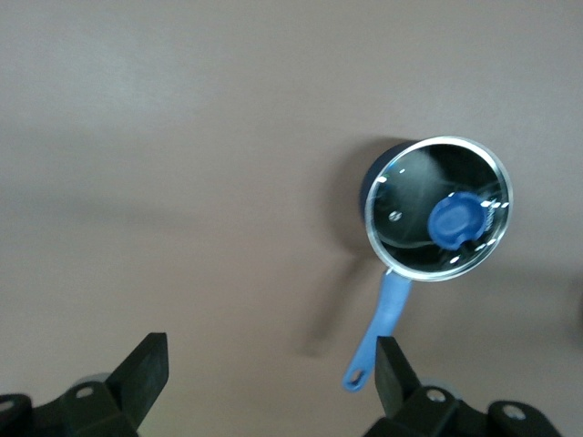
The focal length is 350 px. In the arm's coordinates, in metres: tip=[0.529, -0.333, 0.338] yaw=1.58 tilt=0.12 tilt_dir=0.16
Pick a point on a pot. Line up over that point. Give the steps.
Pot: at (437, 208)
Spot straight below the gripper: (282, 216)
Gap right in the image ≈ 0.164 m
Gap up in the image ≈ 0.031 m
Image right, in the arm's axes = (cos(yaw), sin(yaw)) = (cos(1.58), sin(1.58)) = (-0.009, 1.000)
Image up, in the arm's axes = (-sin(yaw), cos(yaw)) = (-1.000, -0.009)
Move = gap right × image right + gap up × image up = 0.164 × (-0.009, 1.000) + 0.031 × (-1.000, -0.009) = (-0.032, 0.164) m
New position = tip + move = (0.529, -0.333) + (-0.032, 0.164) = (0.497, -0.169) m
Length of the move = √((-0.032)² + 0.164²) = 0.167 m
Already lined up (within 0.02 m)? 0.167 ≥ 0.02, so no
